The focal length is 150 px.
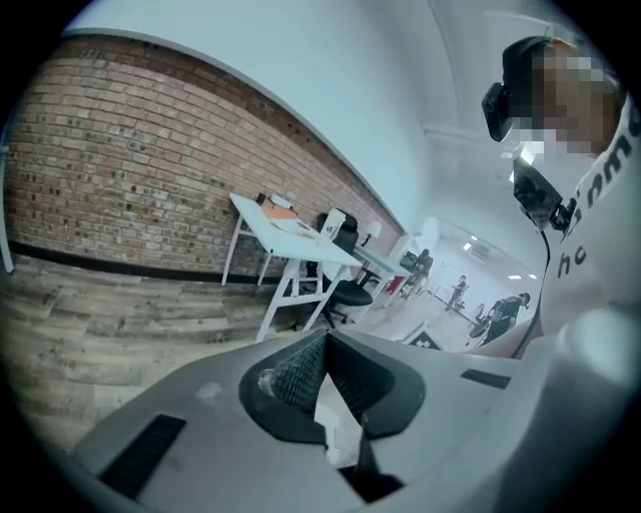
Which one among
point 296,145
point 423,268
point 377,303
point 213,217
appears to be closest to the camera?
point 213,217

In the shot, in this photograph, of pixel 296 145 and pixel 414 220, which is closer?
pixel 296 145

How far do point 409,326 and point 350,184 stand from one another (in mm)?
2412

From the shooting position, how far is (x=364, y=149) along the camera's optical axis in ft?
4.155

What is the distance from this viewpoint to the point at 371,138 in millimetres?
1238

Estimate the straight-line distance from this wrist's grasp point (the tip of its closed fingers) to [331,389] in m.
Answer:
1.081

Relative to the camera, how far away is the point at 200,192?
77.6 cm

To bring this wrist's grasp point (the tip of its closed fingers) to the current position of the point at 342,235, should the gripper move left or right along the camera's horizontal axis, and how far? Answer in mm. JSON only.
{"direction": "right", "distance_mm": 179}

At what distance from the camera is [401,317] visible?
2.462 metres

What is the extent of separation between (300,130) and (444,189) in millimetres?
3476

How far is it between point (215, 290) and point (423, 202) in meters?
3.902

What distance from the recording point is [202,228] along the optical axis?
89.5 centimetres

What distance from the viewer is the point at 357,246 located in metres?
1.772

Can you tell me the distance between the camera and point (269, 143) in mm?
886

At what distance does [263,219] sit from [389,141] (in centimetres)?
168.2

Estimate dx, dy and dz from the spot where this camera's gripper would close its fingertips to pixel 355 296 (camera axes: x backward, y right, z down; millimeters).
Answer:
(-1040, 231, 254)

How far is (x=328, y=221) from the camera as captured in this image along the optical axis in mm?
742

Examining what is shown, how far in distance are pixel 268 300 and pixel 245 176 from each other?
3.406 feet

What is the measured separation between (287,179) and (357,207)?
1.004 m

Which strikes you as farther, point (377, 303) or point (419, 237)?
point (419, 237)

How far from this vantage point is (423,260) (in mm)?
3492

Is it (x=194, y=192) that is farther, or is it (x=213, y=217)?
(x=213, y=217)

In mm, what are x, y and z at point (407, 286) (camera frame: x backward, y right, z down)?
(-3785, 2245, 796)

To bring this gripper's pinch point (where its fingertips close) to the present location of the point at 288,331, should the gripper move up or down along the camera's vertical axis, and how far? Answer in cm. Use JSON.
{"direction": "down", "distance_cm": 53.1}

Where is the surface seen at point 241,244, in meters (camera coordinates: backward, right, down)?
(-1.155, -0.680, -0.098)

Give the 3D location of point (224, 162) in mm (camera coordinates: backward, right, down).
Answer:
(-779, -640, -606)

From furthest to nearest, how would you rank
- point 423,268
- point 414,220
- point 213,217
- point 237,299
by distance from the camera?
point 423,268 > point 414,220 > point 237,299 > point 213,217
